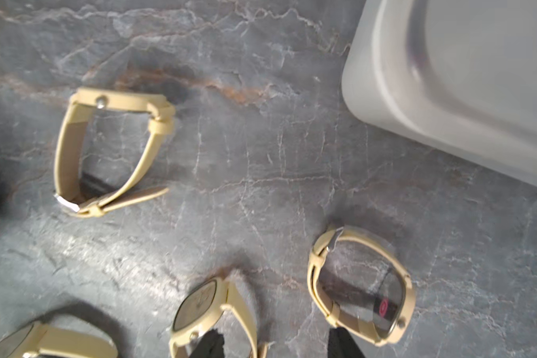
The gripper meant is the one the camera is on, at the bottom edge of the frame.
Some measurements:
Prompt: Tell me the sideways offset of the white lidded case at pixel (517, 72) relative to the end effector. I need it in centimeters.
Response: 6.7 to the right

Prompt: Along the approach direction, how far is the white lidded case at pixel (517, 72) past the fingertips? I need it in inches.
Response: 0.7

